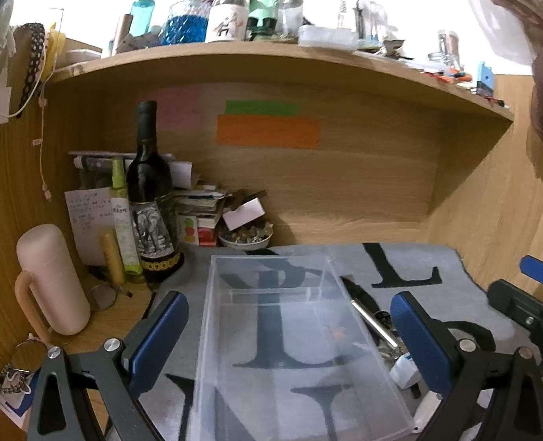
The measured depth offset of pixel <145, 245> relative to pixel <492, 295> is 0.22 m.
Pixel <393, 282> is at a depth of 0.40 m.
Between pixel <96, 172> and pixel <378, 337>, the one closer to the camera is pixel <378, 337>.
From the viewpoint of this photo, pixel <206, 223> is 0.42 m away.
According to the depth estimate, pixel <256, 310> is 0.33 m from the camera.
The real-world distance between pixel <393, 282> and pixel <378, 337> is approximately 0.15 m.
